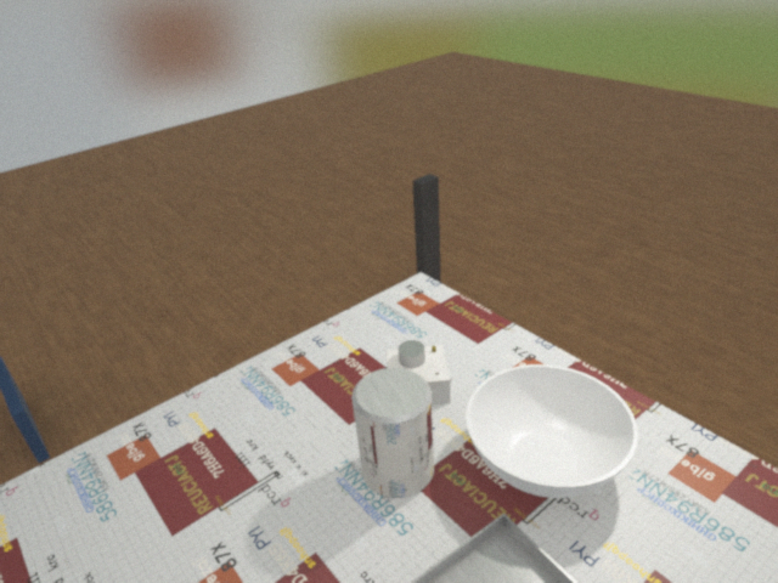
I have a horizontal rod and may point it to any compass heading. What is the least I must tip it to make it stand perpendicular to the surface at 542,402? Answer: 40°
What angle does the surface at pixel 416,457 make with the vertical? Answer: 0°
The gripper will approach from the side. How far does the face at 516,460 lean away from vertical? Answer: 85°
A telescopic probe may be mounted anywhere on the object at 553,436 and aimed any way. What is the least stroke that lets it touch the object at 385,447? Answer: 3.4cm
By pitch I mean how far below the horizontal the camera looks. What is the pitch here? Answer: 33°
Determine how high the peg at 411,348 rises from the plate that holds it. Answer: 1.7cm
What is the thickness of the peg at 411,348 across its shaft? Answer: 3.1cm
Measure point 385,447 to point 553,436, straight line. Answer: 19.9cm
